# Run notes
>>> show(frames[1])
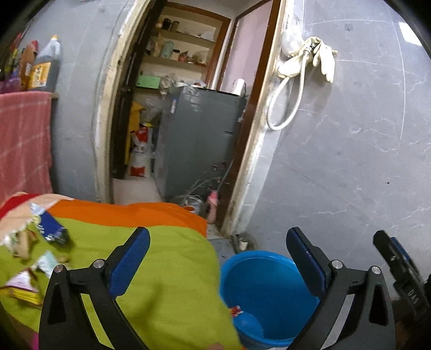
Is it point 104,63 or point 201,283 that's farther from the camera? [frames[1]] point 104,63
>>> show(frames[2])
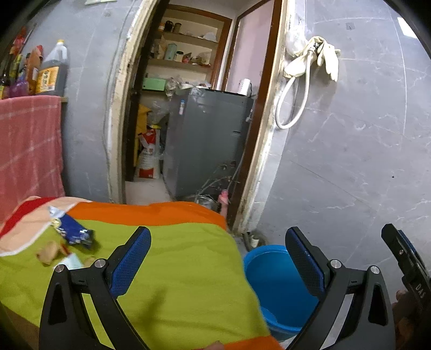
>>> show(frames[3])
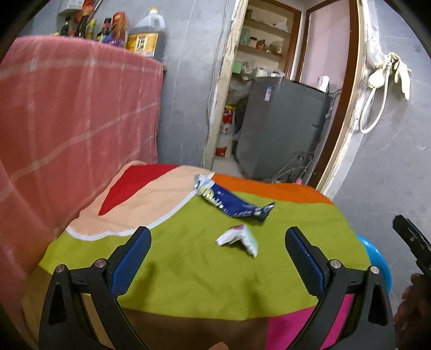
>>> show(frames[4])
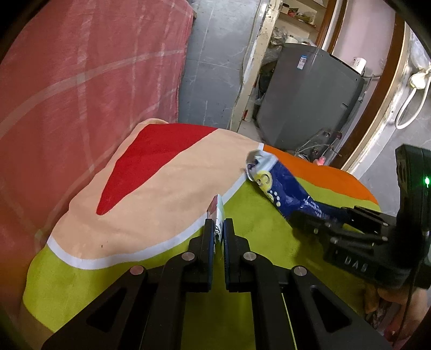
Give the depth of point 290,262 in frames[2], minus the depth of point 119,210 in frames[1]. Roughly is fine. 0.12 m
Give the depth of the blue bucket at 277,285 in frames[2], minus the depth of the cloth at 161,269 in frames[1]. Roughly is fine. 0.23 m
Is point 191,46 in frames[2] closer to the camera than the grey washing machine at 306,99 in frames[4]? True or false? false
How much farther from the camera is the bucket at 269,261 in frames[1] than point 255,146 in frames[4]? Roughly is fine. 0.15 m
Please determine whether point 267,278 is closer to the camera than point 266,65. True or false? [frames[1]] true
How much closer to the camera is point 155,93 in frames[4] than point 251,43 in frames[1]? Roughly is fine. 0.78 m
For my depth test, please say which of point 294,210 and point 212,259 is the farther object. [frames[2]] point 294,210
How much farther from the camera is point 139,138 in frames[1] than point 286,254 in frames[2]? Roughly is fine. 0.96 m
